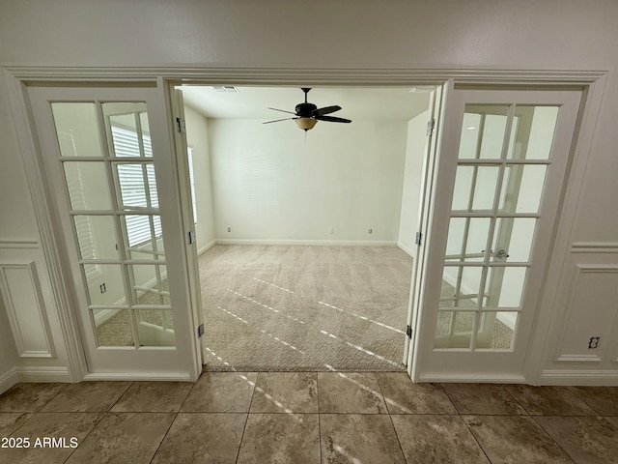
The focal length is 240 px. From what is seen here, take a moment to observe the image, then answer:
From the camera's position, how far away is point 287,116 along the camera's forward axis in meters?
4.78

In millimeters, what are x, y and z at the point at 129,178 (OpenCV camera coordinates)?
(-1240, -371, 1660)

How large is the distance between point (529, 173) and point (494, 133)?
0.37m

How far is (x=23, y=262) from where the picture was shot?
166 cm

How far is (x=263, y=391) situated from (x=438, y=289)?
149 cm

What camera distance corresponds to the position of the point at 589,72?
1.40 meters

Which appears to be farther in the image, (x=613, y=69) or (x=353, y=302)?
(x=353, y=302)

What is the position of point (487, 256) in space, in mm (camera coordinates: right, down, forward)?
(1273, 176, 1714)

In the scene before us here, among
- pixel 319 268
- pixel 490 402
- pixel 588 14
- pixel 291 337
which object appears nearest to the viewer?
pixel 588 14

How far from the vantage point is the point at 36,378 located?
1.83 meters

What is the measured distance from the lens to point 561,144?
1.52 meters

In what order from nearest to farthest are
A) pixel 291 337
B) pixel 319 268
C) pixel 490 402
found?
pixel 490 402 → pixel 291 337 → pixel 319 268

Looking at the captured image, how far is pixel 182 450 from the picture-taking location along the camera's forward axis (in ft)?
4.50

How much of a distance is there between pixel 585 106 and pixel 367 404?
2.35 metres

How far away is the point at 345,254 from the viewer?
5070 mm

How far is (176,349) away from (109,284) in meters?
0.77

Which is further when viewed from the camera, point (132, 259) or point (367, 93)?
point (367, 93)

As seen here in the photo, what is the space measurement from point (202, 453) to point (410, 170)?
528 centimetres

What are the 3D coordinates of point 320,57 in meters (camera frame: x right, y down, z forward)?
(0.07, -1.05, 1.45)

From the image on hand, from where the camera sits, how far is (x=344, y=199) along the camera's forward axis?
218 inches

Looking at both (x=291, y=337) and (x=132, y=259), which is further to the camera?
(x=291, y=337)

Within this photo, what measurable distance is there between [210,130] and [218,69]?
4.37 m

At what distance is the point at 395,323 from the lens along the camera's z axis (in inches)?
104
